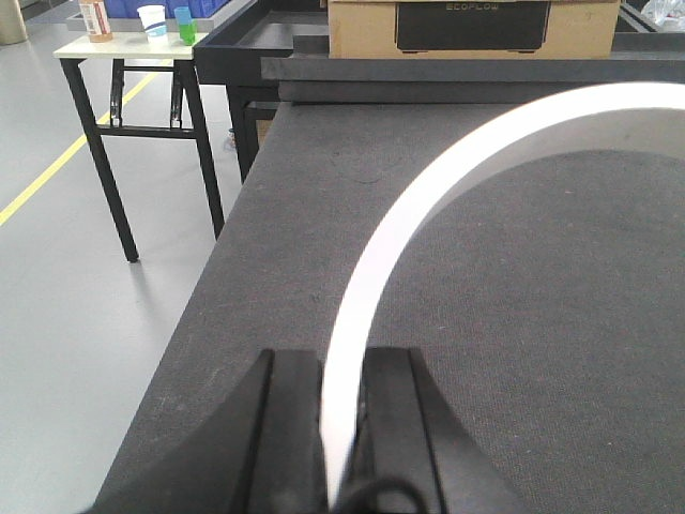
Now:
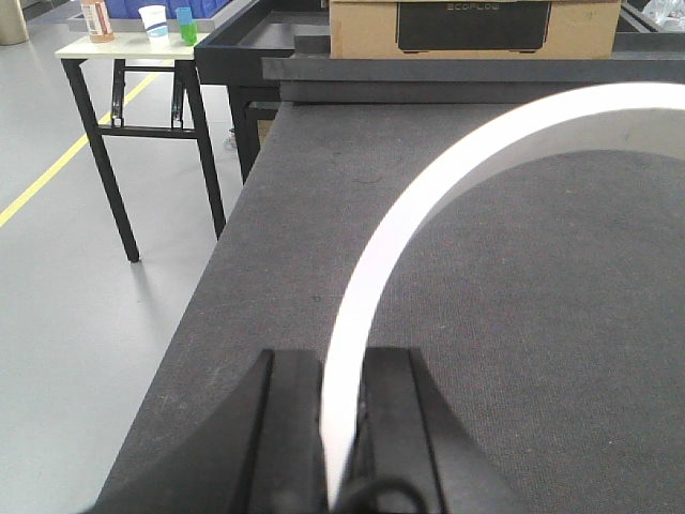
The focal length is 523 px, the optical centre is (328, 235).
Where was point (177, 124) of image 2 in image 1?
[176, 124]
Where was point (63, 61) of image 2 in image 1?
[62, 61]
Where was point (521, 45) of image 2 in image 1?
[520, 45]
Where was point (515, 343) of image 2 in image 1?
[514, 343]
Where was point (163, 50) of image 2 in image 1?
[162, 50]
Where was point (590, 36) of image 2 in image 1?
[589, 37]
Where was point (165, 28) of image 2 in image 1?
[164, 28]
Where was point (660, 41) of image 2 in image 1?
[660, 41]
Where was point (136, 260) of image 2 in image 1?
[135, 260]
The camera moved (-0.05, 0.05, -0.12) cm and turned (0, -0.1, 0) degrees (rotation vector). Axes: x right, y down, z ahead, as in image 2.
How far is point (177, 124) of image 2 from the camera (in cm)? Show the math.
Match in image 1: (176, 124)
Lens distortion: small
Without the rotation = (176, 124) rotated by (0, 0.1, 0) degrees = (177, 124)
Parallax in x = 177 − 177 = 0 px, too small to triangulate
Depth ≈ 166.9 cm
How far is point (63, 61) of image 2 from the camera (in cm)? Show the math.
Match in image 1: (62, 61)
Lens distortion: small
Without the rotation = (62, 61) rotated by (0, 0.1, 0) degrees = (63, 61)
Parallax in x = 63 − 63 = 0 px, too small to triangulate
Depth ≈ 147.2 cm
